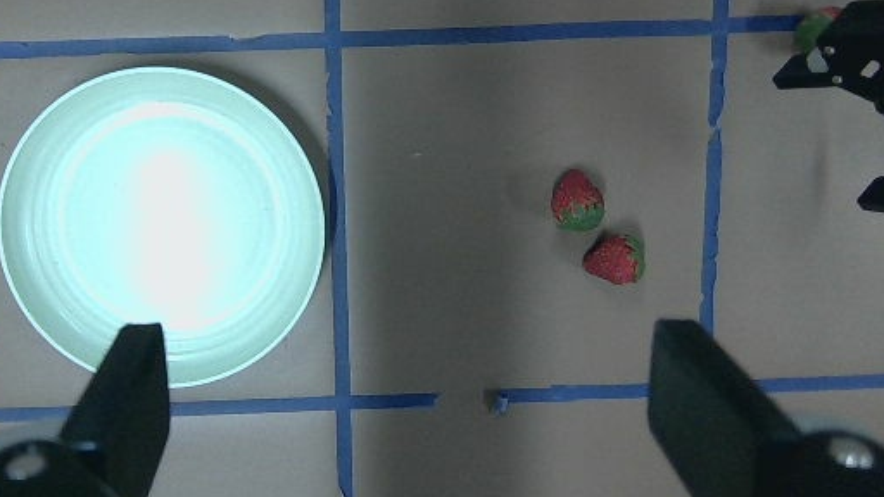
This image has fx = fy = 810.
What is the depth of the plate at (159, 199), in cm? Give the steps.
Real size ≈ 19.7 cm
Edge pixels: (1, 190), (322, 257)
Apparent size = √((322 - 1)² + (257 - 190)²) = 328 px
Distance from the camera = focal length · real size / apparent size = 810 · 19.7 / 328 = 48.6 cm
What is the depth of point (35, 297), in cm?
49.6
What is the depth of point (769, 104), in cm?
50.3
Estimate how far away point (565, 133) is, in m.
0.50
